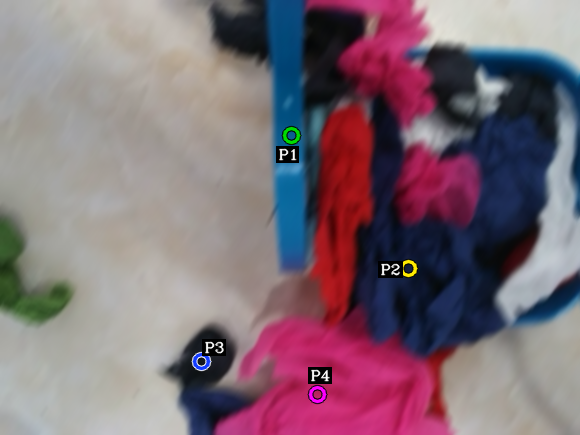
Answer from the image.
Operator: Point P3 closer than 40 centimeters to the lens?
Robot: yes
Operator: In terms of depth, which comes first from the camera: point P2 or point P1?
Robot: point P1
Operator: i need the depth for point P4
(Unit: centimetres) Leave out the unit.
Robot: 17.6
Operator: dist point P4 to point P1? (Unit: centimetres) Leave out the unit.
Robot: 11.0
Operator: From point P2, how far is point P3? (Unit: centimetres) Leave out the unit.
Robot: 12.1
